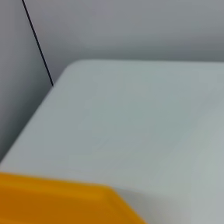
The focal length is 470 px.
what is distance between the surface at (178, 18) and the surface at (211, 61)
In inches, please. Round it. 3 inches
How far away does the surface at (63, 15) sit from the point where this was shot? In inches, please. Round it. 29 inches
Camera distance of the surface at (133, 51)? In inches, please. Round it. 30 inches
Say the depth of the surface at (211, 61). In inches, please. Round it. 28 inches
Do you think the surface at (178, 18) or the surface at (120, 164) is closer to the camera? The surface at (120, 164)
Can you tell me which is farther away, the surface at (151, 12) or the surface at (67, 198)? The surface at (151, 12)
Quick check: how far is the surface at (63, 15) from the surface at (67, 198)? In inches, please. Round it. 16 inches
